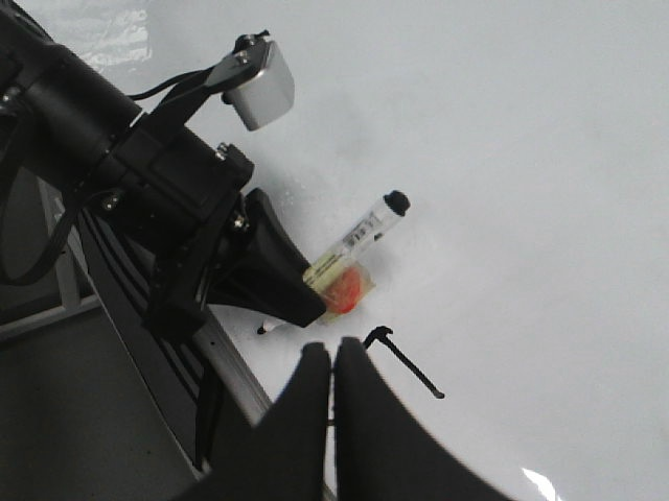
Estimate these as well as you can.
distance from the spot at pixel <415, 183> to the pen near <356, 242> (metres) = 0.080
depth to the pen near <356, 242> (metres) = 0.289
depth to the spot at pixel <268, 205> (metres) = 0.291
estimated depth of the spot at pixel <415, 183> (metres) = 0.344
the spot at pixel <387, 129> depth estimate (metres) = 0.363
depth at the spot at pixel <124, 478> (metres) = 1.071
